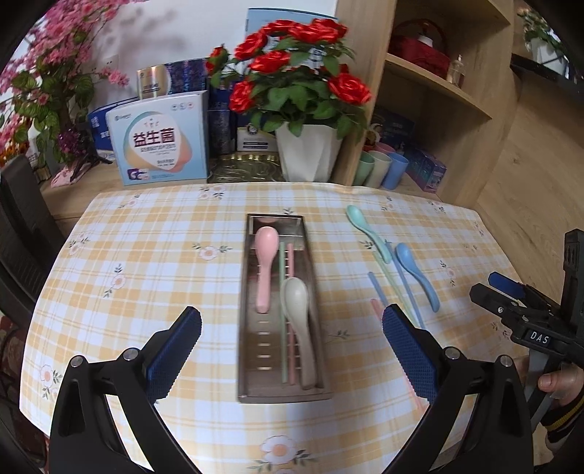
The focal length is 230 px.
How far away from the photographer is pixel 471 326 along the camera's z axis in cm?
29.4

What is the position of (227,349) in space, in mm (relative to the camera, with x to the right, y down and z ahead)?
(-78, 133, 249)

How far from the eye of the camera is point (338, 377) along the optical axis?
0.782 feet

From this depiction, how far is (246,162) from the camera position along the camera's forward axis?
2.120 feet

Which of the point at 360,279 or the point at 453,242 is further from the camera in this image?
the point at 453,242

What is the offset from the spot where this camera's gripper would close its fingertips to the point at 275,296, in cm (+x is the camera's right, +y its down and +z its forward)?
(-2.1, 4.3, 18.2)

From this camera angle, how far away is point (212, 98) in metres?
0.547

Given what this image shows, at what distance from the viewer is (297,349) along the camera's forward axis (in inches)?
10.26

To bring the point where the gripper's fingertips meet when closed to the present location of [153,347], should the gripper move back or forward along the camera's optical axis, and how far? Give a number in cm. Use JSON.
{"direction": "back", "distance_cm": 6.2}

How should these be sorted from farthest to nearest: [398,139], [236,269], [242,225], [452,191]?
[398,139] > [452,191] > [242,225] > [236,269]

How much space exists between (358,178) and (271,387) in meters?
0.508

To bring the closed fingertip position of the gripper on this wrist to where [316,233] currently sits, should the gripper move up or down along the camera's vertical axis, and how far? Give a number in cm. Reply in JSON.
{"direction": "up", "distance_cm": 5.2}

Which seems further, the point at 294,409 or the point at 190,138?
the point at 190,138

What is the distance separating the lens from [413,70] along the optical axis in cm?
31.3

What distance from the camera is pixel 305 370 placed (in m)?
0.228

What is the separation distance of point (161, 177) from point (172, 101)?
21.7 centimetres

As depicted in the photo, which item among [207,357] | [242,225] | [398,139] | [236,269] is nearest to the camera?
[207,357]

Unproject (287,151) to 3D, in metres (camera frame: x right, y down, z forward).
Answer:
(-0.006, -0.208, 0.487)

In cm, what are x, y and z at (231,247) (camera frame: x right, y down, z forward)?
(-9.9, 0.9, 36.9)

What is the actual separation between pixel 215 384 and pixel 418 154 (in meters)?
0.877

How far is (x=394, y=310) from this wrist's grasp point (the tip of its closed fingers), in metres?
0.060

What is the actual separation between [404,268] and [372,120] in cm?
48.6

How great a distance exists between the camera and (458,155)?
21.75 inches

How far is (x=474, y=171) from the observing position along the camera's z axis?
1.675ft

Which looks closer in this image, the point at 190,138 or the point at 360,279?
the point at 360,279

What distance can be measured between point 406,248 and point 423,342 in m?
0.360

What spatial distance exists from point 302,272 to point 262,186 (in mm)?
258
